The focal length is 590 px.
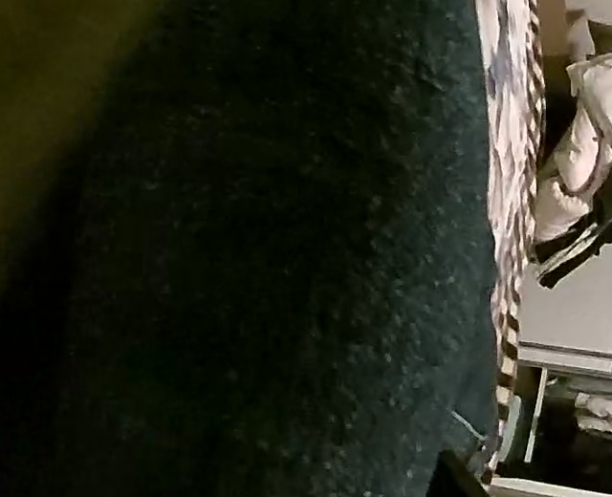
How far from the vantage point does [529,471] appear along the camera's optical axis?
2154 mm

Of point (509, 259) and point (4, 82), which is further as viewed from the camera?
point (509, 259)

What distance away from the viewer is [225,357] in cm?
6.6

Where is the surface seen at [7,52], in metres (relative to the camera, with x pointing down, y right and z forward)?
(-0.034, -0.049, 0.086)

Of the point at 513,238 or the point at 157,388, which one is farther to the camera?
the point at 513,238

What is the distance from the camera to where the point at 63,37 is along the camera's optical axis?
0.311ft

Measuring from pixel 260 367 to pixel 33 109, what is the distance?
0.063 m

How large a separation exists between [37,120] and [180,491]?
0.227ft

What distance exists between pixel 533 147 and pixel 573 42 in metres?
1.704

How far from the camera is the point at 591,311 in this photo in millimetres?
2265

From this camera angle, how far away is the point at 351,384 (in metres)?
0.067

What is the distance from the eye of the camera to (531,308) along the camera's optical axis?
7.808ft

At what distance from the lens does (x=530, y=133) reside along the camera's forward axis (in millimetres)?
566

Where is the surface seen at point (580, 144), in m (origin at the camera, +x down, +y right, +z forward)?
(-0.296, 0.803, 1.538)

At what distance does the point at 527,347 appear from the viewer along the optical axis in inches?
91.71

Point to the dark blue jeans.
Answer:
(239, 303)

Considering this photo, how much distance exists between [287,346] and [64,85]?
0.216 feet

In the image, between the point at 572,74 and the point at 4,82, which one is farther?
the point at 572,74
